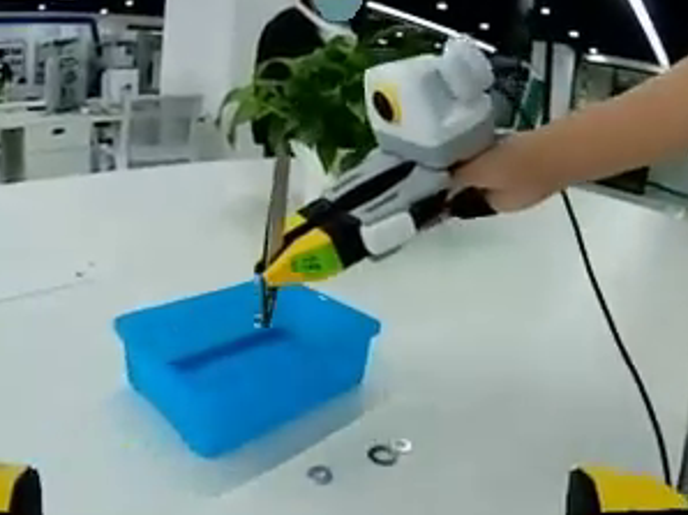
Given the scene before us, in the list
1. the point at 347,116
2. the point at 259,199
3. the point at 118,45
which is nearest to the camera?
the point at 347,116

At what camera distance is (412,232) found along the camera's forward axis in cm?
30.1

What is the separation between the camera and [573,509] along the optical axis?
9.4 centimetres

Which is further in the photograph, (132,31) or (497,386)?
(132,31)

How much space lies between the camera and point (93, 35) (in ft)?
16.592

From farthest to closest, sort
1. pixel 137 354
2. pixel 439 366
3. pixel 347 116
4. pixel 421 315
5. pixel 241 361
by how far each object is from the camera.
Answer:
pixel 347 116
pixel 421 315
pixel 439 366
pixel 241 361
pixel 137 354

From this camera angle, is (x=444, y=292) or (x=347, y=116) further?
(x=347, y=116)

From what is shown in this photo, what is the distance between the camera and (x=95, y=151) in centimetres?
256.8

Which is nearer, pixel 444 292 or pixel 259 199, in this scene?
pixel 444 292

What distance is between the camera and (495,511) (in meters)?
0.256

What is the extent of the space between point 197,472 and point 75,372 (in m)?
0.145

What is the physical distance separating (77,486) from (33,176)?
261.7 cm

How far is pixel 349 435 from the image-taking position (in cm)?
31.7

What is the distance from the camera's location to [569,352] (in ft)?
1.517

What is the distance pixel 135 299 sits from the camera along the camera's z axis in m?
0.463

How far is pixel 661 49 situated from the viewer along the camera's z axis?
443.5 cm

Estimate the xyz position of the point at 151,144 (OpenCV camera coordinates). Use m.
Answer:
(-1.114, -0.664, 2.632)

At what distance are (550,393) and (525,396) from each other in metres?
0.028

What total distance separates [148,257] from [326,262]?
0.361 metres

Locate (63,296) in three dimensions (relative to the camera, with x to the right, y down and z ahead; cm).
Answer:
(-28.9, 4.1, 44.4)

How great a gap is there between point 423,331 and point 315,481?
0.239m

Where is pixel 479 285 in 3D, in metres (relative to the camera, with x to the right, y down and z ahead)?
(0.176, 0.036, 0.617)

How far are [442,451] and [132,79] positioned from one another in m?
3.692
